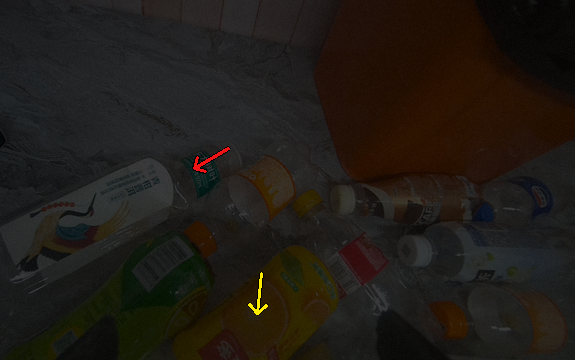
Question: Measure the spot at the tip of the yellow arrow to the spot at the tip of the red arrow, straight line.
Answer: 5.1 inches.

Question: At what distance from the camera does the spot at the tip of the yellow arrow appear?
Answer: 7.4 inches.

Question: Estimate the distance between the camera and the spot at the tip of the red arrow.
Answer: 9.4 inches.

